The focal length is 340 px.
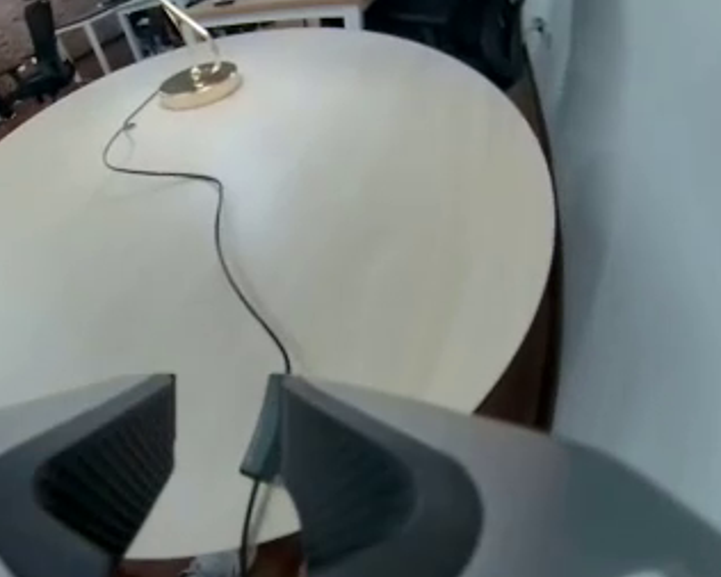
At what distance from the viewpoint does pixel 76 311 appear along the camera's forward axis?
229mm

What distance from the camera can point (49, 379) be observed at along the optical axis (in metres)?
0.194

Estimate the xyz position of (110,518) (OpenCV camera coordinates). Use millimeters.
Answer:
(-56, 64, 67)

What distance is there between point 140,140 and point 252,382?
1.335ft

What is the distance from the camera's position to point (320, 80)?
48.0 cm

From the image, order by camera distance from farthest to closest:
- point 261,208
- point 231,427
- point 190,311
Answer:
point 261,208
point 190,311
point 231,427

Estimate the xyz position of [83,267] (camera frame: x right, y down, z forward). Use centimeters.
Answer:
(-26.0, -0.9, 25.6)

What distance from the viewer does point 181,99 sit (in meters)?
0.431

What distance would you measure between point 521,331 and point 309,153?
10.46 inches

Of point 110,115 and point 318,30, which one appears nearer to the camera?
point 110,115

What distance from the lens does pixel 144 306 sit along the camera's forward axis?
24.1 cm

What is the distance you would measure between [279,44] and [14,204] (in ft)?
1.997

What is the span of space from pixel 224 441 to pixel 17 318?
0.778 feet

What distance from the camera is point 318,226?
0.299m

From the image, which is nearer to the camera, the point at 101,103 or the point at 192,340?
the point at 192,340

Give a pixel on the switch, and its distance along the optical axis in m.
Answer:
(263, 434), 0.184 m

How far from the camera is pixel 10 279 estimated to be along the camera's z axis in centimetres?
23.7

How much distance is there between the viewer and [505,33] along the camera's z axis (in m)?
1.073
